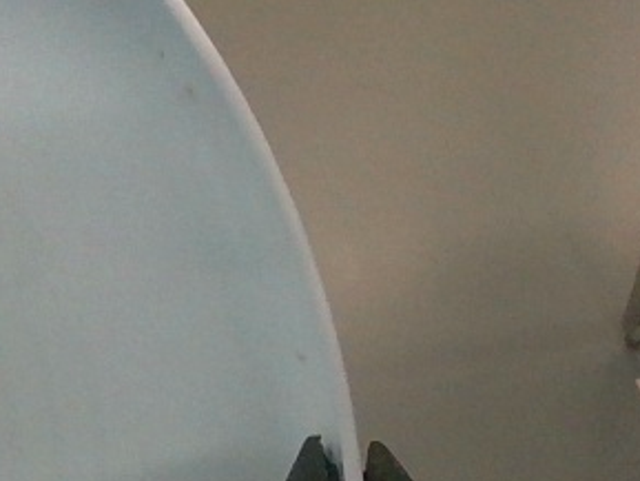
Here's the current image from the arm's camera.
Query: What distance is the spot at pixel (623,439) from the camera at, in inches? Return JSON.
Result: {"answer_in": 53.9}
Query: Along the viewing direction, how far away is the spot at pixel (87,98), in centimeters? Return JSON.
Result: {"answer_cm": 10.7}
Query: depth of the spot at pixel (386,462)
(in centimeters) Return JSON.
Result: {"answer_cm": 8.9}
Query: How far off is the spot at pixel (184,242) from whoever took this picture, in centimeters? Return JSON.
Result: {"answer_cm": 10.1}
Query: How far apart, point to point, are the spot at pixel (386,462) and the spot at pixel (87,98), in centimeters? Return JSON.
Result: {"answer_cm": 5.6}
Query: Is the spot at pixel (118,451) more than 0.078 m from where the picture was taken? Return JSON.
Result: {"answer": true}
